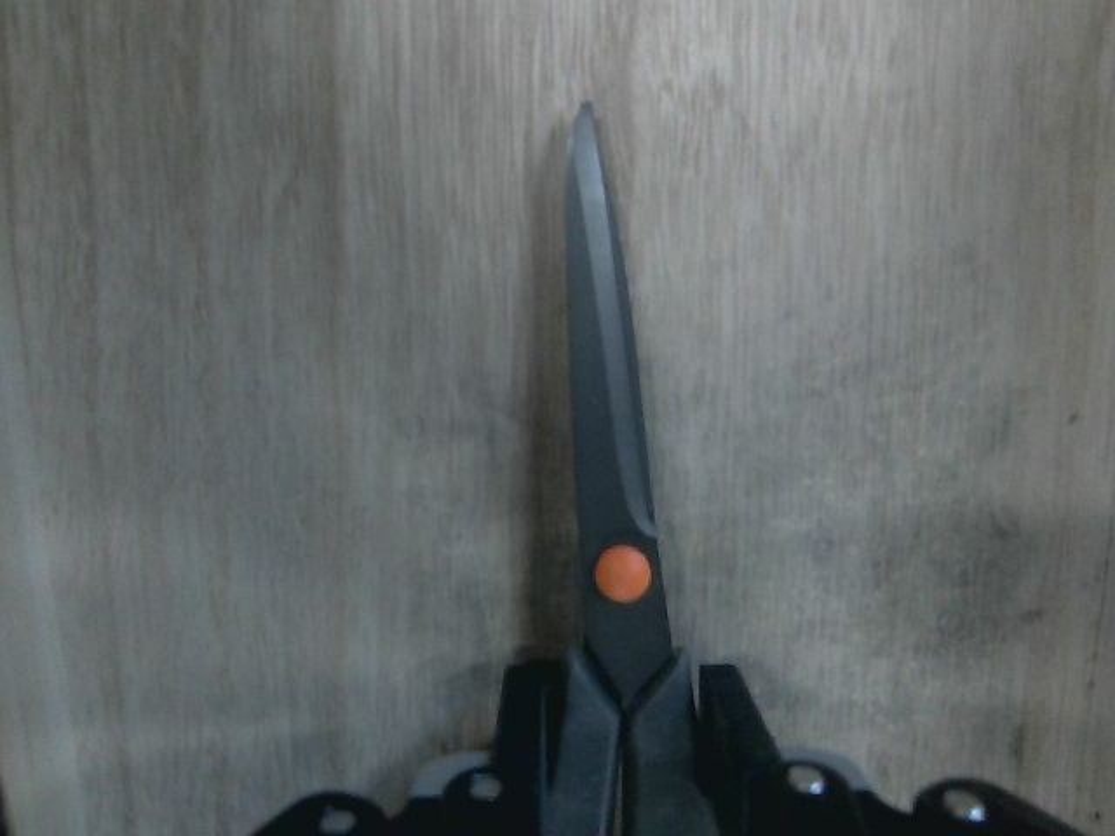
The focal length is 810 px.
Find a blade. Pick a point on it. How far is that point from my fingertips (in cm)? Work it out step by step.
Where the fingertips would meet: at (621, 712), depth: about 16.0 cm
Blade: at (624, 634), depth: about 14.5 cm
Ahead = object depth - fingertip depth = 14.5 - 16.0 = -1.5 cm
Right of the fingertips: about -0.1 cm
Down from the fingertips: about -1.9 cm
Distance = sqrt(ahead^2 + right^2 + down^2) = sqrt((-1.5)^2 + (-0.1)^2 + (-1.9)^2) = 2.4 cm
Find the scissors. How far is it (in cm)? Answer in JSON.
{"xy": [605, 749], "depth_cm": 14.5}
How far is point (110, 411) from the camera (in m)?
0.143
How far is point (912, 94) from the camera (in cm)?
14.6
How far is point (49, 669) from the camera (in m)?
0.151
